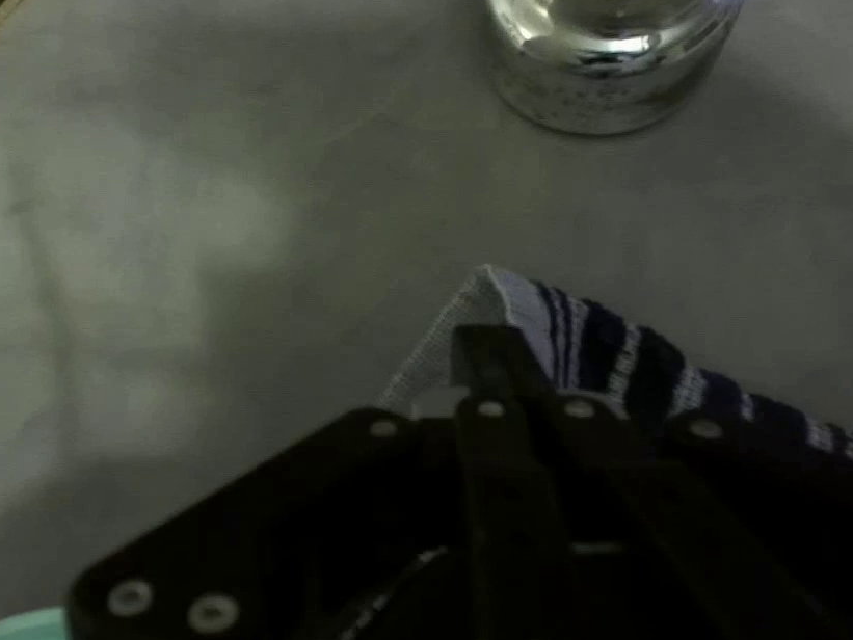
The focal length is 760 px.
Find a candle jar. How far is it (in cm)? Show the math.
Location: (603, 55)
Opposite edges: (489, 24), (732, 24)
Span in the image = 732 - 489 = 243 px
True span ≈ 7.2 cm
Distance from the camera = focal length * true span / span in the image = 760 * 7.2 / 243 = 22.5 cm
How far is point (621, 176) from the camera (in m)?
0.262
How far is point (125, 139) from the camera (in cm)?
29.9
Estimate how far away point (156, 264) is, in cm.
27.9
